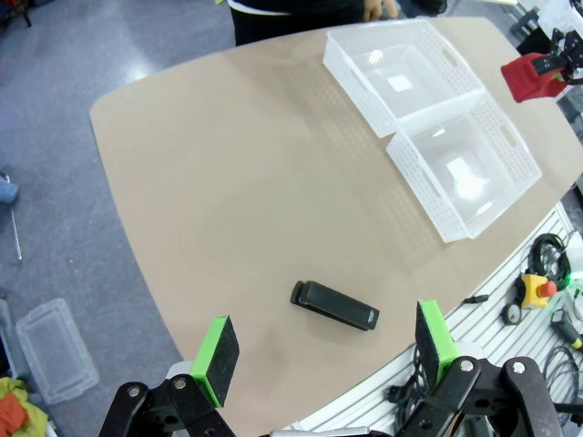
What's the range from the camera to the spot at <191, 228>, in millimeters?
450 millimeters
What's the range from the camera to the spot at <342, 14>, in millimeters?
720 millimeters
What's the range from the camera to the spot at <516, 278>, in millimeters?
697 millimeters
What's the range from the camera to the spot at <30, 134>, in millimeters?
1361 millimeters
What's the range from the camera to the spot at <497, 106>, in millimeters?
563 millimeters
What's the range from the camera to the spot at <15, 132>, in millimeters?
1344 millimeters
